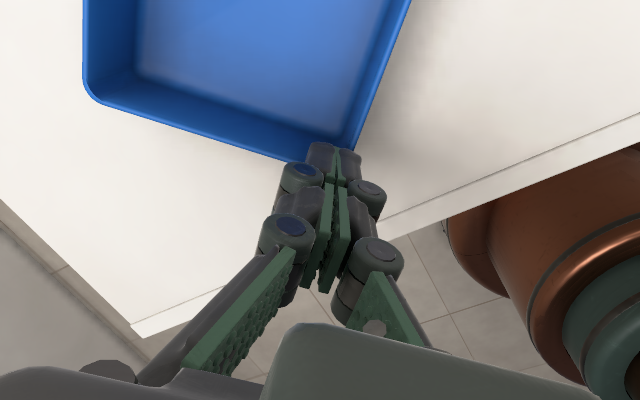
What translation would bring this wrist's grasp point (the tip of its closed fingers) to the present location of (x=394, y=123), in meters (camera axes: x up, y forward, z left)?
(0.039, 0.058, -0.040)

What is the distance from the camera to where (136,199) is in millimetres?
267

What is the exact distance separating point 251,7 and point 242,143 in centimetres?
7.4

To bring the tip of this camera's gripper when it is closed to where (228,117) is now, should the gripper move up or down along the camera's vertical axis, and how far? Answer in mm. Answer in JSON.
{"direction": "up", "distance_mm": 38}

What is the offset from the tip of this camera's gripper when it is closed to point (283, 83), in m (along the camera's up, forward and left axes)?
(0.060, 0.048, 0.024)

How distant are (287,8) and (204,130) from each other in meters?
0.077

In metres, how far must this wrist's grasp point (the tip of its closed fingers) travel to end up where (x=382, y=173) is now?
0.083

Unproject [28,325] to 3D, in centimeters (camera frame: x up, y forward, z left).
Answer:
(-37.4, 115.9, 86.9)

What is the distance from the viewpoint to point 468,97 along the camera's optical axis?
22.0 cm

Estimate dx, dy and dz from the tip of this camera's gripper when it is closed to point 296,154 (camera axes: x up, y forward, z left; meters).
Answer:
(0.017, 0.025, 0.016)

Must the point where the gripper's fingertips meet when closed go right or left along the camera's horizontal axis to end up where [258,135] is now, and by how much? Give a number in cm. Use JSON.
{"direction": "left", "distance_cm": 3.6}

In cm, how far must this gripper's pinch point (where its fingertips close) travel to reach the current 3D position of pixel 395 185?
9.0

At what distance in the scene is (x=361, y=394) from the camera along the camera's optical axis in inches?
1.12

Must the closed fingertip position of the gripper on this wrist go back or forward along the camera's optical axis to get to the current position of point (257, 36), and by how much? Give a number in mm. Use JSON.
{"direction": "forward", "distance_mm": 36}

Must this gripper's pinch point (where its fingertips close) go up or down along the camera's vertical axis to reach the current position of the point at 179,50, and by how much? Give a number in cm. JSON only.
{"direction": "up", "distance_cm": 7.6}

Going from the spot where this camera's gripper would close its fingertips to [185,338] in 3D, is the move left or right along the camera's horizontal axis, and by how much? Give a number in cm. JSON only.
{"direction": "left", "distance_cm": 3.1}

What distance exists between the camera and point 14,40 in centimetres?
22.0

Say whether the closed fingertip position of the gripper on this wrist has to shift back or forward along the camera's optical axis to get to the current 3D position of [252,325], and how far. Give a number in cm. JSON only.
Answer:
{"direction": "back", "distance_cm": 7.8}

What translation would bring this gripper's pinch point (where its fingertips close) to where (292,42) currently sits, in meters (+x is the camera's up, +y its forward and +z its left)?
(0.078, 0.037, 0.019)

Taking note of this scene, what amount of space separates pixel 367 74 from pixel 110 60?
12.8cm
